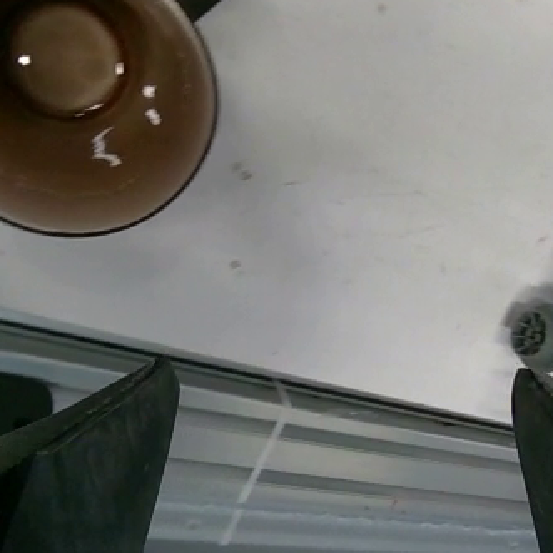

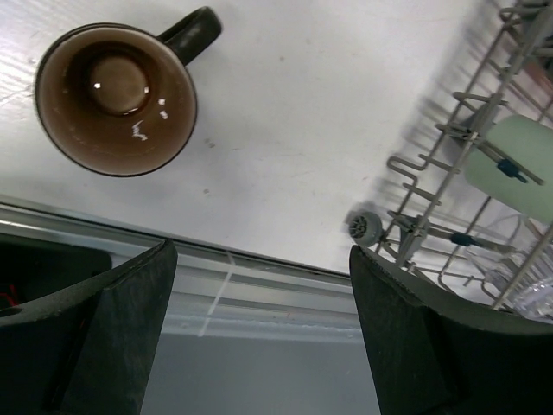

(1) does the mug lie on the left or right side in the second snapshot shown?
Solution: left
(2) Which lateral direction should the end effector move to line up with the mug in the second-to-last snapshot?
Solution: left
